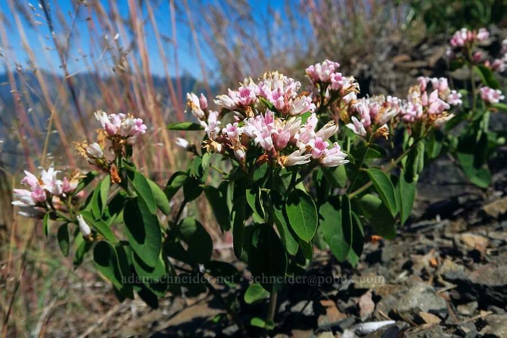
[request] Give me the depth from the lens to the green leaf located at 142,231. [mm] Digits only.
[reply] 248
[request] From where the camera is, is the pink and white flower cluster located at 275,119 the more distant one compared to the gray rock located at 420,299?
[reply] No.
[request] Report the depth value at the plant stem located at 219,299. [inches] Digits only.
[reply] 11.6
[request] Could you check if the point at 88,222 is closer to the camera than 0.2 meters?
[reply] No.
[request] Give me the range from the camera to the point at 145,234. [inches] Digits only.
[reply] 9.8
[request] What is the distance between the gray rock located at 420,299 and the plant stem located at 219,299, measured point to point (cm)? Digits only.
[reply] 11.7
